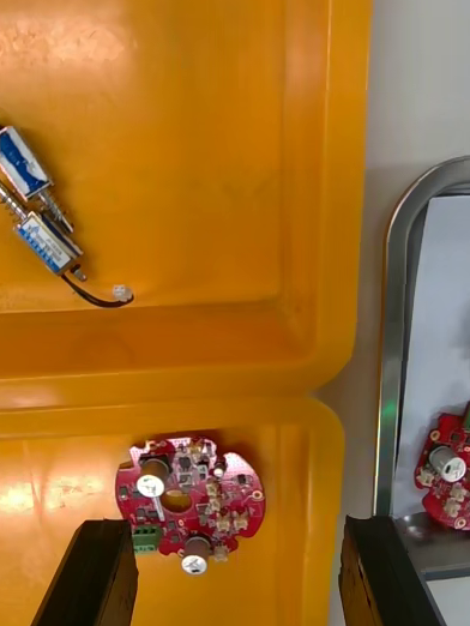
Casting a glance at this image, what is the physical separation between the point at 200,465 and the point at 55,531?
0.357 ft

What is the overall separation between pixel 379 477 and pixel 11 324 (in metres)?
0.215

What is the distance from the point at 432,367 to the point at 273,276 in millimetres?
111

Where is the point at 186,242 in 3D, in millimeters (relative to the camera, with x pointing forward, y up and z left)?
(242, 36, 25)

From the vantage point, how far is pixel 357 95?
0.532 ft

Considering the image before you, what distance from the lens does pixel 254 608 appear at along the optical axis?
0.333m

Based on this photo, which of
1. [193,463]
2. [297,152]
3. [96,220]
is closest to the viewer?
[297,152]

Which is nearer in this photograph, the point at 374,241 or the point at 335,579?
the point at 374,241

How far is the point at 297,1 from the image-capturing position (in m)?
0.194

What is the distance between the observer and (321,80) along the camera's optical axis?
0.163m

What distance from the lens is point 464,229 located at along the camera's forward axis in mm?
248

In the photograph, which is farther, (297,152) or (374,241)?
(374,241)

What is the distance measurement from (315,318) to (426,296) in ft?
0.328

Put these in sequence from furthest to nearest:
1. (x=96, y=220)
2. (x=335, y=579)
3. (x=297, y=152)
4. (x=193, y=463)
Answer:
(x=335, y=579), (x=193, y=463), (x=96, y=220), (x=297, y=152)

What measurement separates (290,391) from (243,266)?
0.253 ft

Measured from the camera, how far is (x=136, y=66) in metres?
0.213

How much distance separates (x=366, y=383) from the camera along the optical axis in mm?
279

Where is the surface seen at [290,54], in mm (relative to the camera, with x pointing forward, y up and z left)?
(208, 115, -25)

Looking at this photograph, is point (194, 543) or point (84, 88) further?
point (194, 543)

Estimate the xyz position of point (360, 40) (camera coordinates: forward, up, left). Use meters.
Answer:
(0.156, 0.092, -0.042)

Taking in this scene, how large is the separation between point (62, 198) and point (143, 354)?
8.9 centimetres

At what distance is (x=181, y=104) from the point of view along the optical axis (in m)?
0.220

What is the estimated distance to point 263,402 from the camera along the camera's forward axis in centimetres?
20.1
